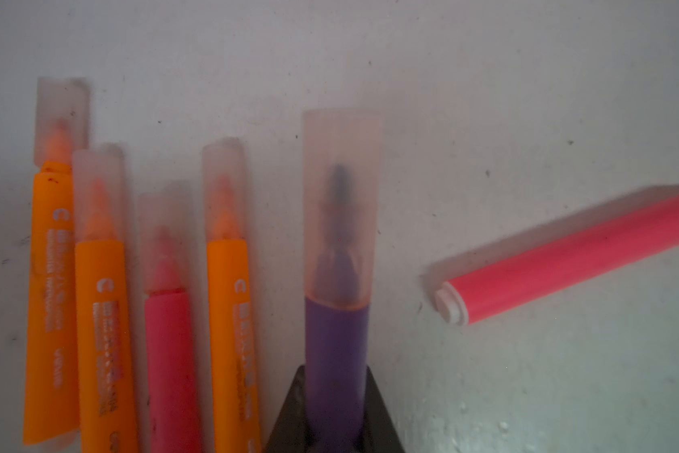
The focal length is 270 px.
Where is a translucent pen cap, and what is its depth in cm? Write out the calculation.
Pixel: (97, 166)
Edge pixels: (97, 147), (100, 239)
Span in the image = sqrt((100 - 97)**2 + (239 - 147)**2) = 92 px
Actual span ~ 3.8 cm
Distance from the camera = focal length * actual span / span in the image = 270 * 3.8 / 92 = 11.2 cm
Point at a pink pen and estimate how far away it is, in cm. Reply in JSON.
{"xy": [175, 426], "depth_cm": 9.3}
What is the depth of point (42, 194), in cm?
10.8
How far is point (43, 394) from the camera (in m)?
0.095
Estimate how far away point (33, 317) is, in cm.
10.0
